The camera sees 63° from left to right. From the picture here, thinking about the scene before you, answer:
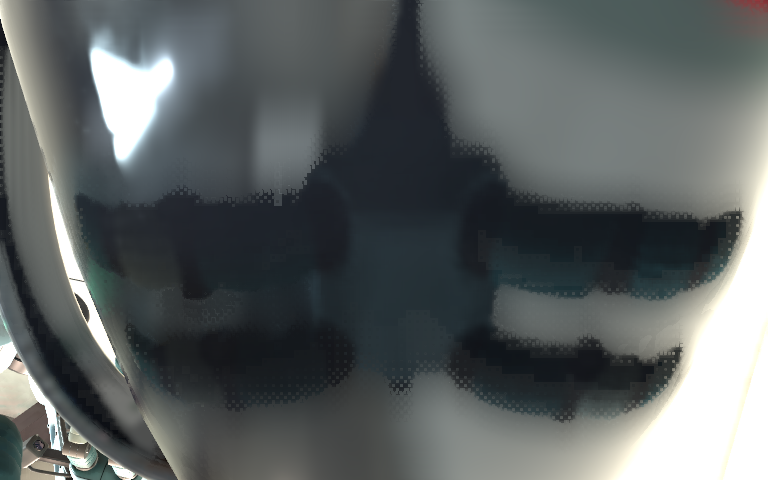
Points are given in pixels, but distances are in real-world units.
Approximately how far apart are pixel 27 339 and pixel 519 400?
0.15m

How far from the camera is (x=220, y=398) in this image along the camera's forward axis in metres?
0.08

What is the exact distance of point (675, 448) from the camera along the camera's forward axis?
178.7 centimetres

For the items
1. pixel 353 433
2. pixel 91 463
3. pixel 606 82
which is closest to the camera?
pixel 606 82

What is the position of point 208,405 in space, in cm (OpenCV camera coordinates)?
(-2.4, 2.3, 8.5)

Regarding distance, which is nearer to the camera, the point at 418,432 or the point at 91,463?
the point at 418,432

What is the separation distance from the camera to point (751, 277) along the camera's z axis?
154.5 cm

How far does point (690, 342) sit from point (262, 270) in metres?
0.06

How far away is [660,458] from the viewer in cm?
181.5

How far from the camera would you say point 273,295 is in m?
0.07

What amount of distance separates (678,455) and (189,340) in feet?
6.61

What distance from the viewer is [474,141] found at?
6.0cm

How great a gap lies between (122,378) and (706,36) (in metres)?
0.18

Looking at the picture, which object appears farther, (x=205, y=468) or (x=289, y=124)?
(x=205, y=468)

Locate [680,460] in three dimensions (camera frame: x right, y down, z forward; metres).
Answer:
(0.855, 0.635, 1.795)

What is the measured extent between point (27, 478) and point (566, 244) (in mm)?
3055

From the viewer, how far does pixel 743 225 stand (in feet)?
0.27

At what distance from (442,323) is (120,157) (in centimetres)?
4.1

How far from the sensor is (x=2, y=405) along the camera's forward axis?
289.5cm

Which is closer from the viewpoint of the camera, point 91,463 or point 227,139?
point 227,139

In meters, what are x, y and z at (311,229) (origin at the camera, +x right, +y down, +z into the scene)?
(-0.008, -0.001, 0.065)

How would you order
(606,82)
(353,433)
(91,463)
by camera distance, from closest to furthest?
(606,82), (353,433), (91,463)

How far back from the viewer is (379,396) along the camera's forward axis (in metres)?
0.07
